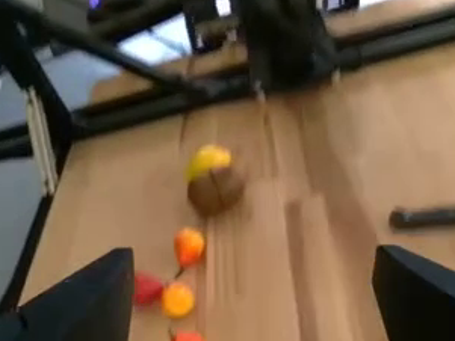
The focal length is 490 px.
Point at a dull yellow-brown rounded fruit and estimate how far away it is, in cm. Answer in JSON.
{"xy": [215, 189], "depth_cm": 54.4}
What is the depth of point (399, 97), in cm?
61.3
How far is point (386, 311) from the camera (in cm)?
10.0
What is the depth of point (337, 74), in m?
0.679
